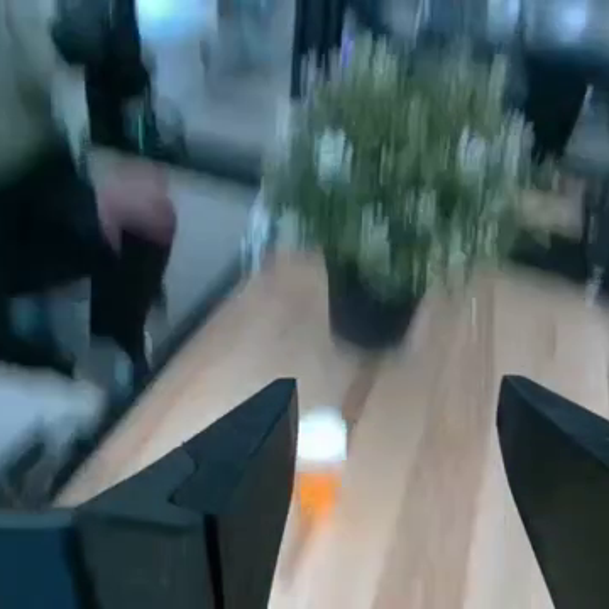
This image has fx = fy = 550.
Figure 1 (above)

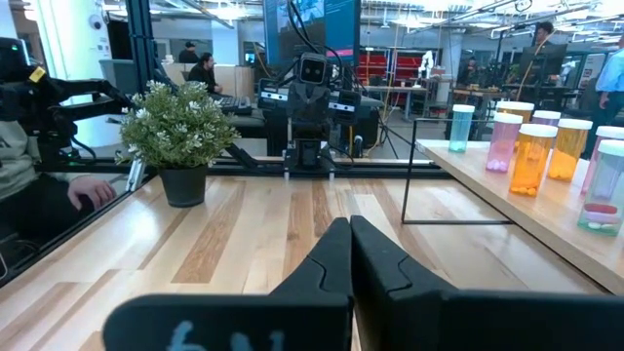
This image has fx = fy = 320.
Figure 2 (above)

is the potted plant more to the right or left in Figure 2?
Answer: left
